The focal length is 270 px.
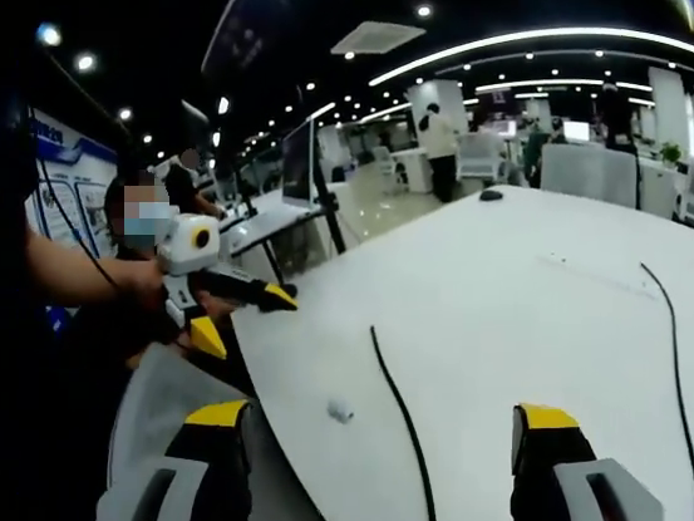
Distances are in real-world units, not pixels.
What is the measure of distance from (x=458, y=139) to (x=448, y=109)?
3138 mm

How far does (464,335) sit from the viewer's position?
1.134 ft

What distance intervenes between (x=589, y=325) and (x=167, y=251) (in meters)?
0.571

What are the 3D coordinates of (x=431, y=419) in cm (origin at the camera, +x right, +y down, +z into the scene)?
(9.0, 17.5, 24.4)

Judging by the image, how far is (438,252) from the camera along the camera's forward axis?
1.971ft

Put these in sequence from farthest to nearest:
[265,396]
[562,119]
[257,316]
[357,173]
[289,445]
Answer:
1. [357,173]
2. [562,119]
3. [257,316]
4. [265,396]
5. [289,445]

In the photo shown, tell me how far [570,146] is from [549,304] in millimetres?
915

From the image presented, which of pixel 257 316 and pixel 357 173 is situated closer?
pixel 257 316

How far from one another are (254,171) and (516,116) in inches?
184.67

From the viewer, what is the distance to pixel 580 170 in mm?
716

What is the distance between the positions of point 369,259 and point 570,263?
1.577ft

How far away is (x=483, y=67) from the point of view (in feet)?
13.814

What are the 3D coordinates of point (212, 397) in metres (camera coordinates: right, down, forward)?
(-0.196, 0.187, 0.306)

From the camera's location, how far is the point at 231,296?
0.314 meters

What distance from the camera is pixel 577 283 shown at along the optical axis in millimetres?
346

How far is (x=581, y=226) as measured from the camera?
51.9cm

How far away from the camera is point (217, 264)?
32.7 centimetres

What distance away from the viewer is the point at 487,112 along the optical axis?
2.887 meters

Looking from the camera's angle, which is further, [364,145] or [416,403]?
[364,145]

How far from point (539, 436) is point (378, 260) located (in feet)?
1.966

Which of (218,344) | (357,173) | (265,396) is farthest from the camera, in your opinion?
(357,173)

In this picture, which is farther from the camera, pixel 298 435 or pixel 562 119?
pixel 562 119

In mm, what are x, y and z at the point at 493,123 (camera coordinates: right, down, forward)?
(1950, -1938, 2901)
